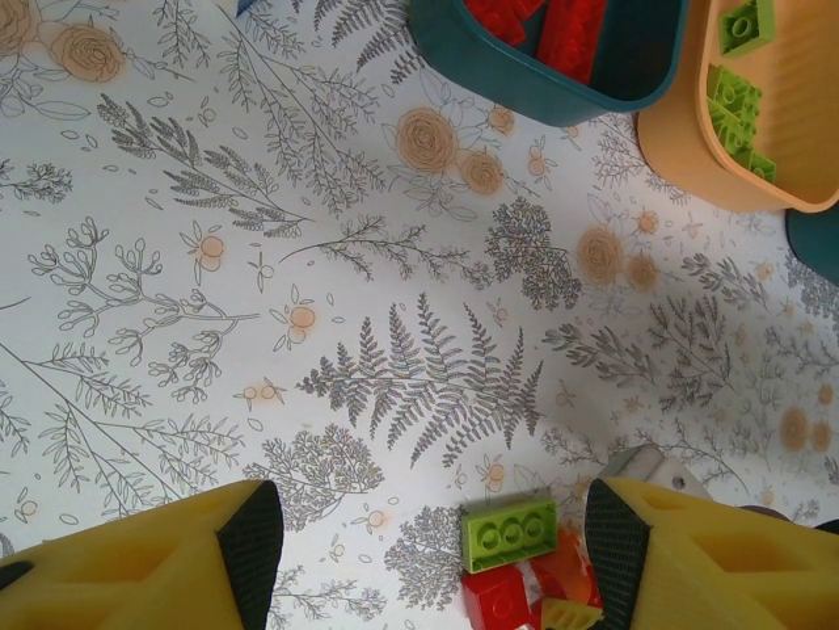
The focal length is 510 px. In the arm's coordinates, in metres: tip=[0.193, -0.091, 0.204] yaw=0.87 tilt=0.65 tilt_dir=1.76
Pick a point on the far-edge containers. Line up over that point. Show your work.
Far-edge containers: at (505, 59)
Where the gripper would land: (273, 396)
Gap right in the image ≈ 0.106 m
Gap up in the image ≈ 0.173 m
Image right, in the arm's axes = (cos(yaw), sin(yaw)) = (cos(0.87), sin(0.87)) = (0.645, 0.764)
Image up, in the arm's axes = (-sin(yaw), cos(yaw)) = (-0.764, 0.645)
Move = gap right × image right + gap up × image up = 0.106 × (0.645, 0.764) + 0.173 × (-0.764, 0.645) = (-0.064, 0.193) m
Target = tip + move = (0.193, -0.091) + (-0.064, 0.193) = (0.129, 0.102) m
Length of the move = √((-0.064)² + 0.193²) = 0.203 m
Lined up before the move (within 0.02 m)? 0.203 ≥ 0.02, so no
